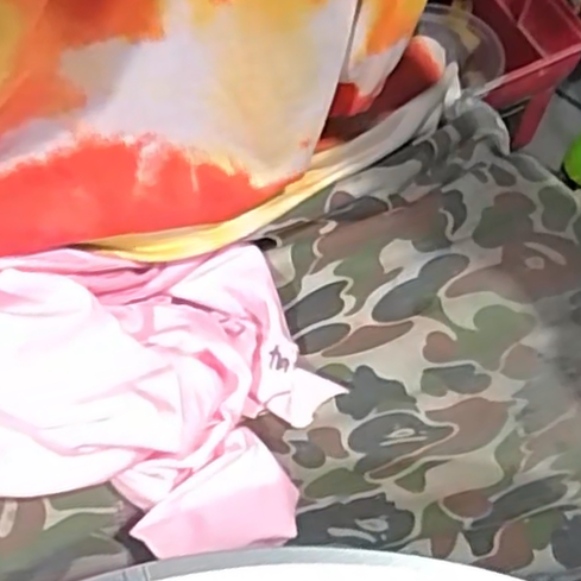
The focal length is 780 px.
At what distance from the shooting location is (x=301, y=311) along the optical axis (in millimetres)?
437

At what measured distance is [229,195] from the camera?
37.5cm

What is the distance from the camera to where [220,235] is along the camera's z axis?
39.4cm

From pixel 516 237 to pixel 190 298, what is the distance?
182 mm

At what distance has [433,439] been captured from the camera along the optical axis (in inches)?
16.27

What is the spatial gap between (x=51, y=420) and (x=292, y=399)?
0.119m

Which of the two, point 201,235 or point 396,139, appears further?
point 396,139

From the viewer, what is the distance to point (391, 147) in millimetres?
433

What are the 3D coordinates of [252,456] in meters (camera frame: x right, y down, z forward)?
(-0.018, 0.083, 0.396)

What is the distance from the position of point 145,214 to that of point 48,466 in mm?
120

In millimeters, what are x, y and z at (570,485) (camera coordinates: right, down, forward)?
(145, 101, 391)

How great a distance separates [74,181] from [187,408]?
11.1 centimetres

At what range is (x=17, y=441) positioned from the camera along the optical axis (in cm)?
36.3

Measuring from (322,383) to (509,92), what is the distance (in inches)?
17.04

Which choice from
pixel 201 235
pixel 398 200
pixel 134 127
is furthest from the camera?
pixel 398 200

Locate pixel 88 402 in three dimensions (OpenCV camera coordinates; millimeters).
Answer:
(-87, 49, 354)

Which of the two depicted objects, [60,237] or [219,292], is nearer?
[60,237]

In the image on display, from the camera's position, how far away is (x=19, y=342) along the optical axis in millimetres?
335

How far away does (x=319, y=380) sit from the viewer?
1.344 ft

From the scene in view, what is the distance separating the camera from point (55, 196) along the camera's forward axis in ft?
1.164

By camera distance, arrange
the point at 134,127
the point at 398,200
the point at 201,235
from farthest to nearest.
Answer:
the point at 398,200
the point at 201,235
the point at 134,127

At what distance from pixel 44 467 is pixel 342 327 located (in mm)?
164

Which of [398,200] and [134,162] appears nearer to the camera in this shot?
[134,162]
